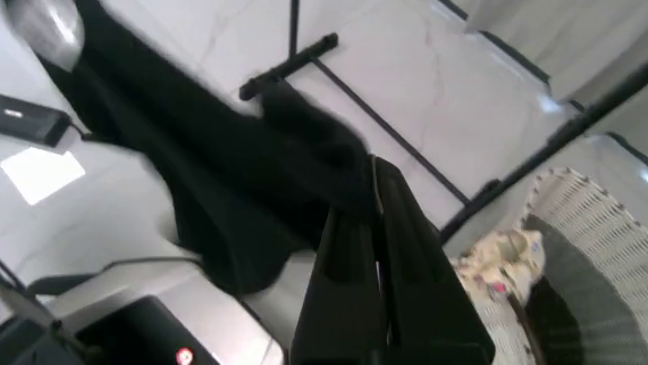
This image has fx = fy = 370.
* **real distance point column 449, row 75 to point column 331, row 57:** 0.43m
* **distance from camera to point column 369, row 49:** 1.30m
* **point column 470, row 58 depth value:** 1.34m
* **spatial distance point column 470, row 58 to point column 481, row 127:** 0.30m
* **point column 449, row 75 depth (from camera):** 1.29m
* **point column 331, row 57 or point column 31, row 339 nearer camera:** point column 31, row 339
